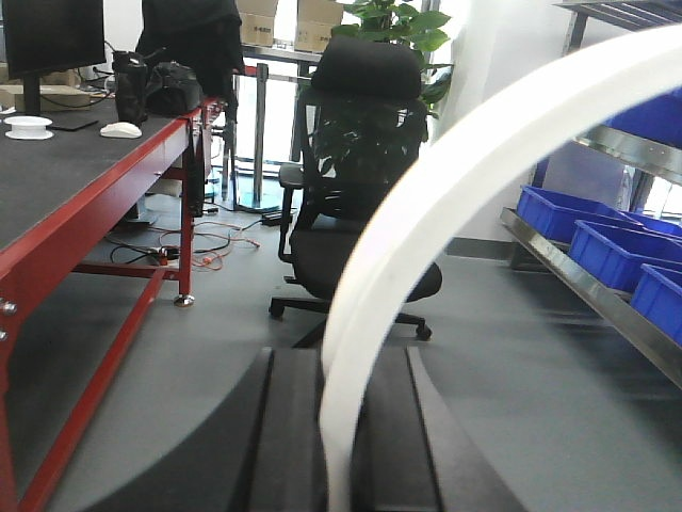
Which is farther out, the point at <146, 368> or the long white curved PVC pipe at pixel <448, 181>?

Of the point at <146, 368> and the long white curved PVC pipe at pixel <448, 181>, the camera is farther from the point at <146, 368>.

What's the depth to the point at <117, 194>?

The camera is separated from the point at <117, 194> by 3.8 ft.

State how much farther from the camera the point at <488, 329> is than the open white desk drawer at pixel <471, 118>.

I can't spot any open white desk drawer.

